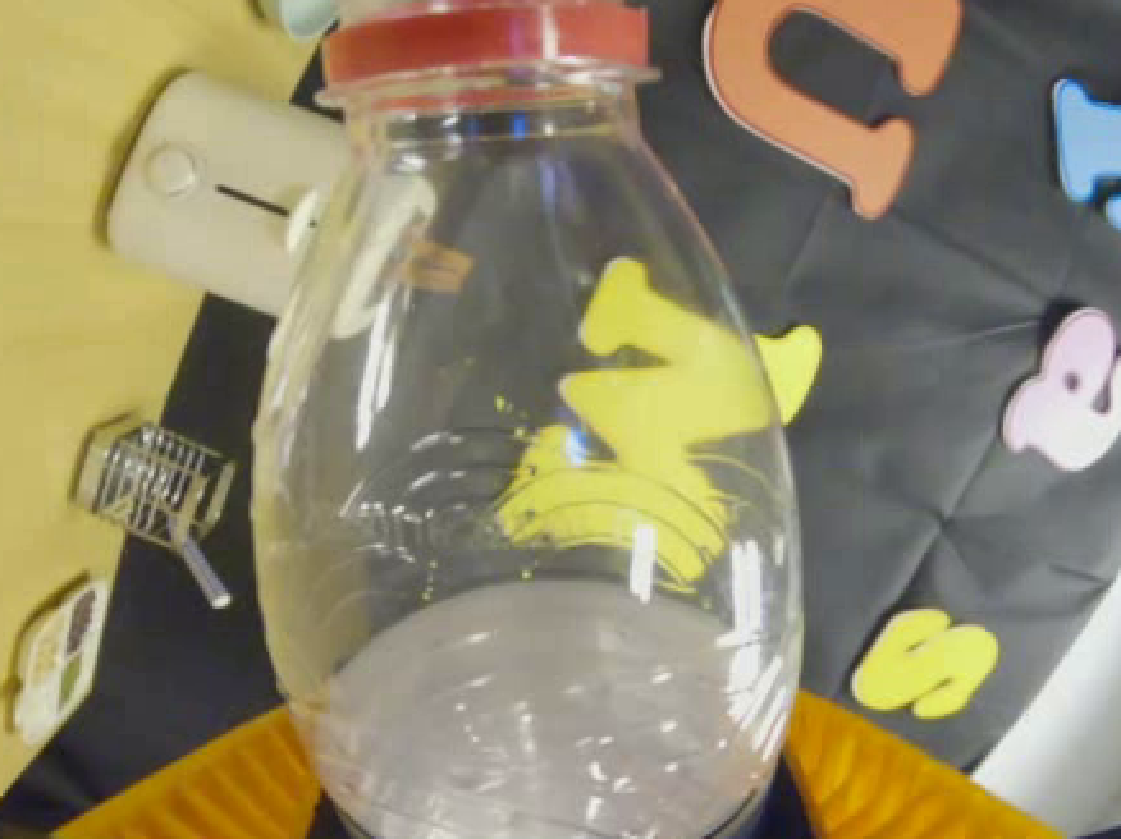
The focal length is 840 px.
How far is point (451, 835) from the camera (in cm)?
8.7
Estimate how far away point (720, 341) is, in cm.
8.9
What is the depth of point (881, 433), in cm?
98.6
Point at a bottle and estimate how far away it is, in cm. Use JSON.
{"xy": [518, 443], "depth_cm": 8.3}
